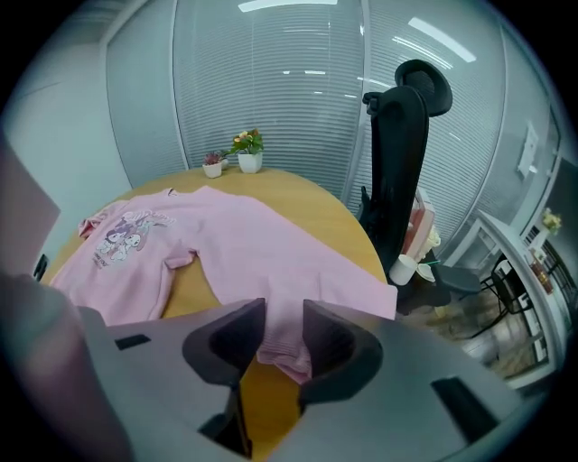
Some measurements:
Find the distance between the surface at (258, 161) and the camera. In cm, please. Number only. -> 42.9
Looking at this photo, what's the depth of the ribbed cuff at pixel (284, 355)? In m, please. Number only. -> 0.099
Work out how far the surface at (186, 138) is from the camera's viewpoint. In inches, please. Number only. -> 27.3
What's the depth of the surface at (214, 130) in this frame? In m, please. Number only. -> 0.652
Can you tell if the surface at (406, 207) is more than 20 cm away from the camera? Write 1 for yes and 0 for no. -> 1
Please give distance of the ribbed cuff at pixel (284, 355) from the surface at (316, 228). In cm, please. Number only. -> 16.9
